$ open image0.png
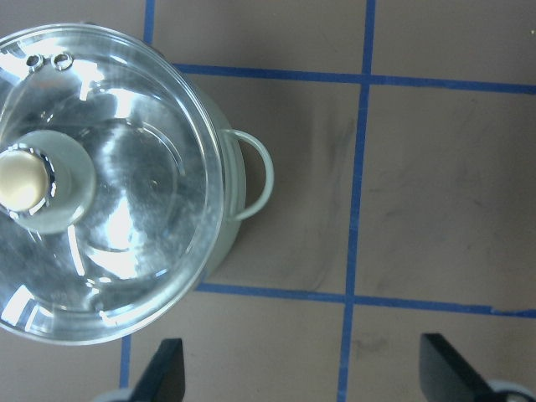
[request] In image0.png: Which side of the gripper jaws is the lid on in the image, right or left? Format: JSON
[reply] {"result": "left"}
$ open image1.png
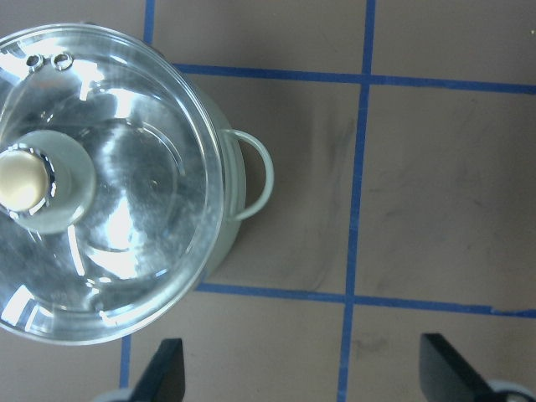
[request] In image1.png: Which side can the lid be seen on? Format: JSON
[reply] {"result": "left"}
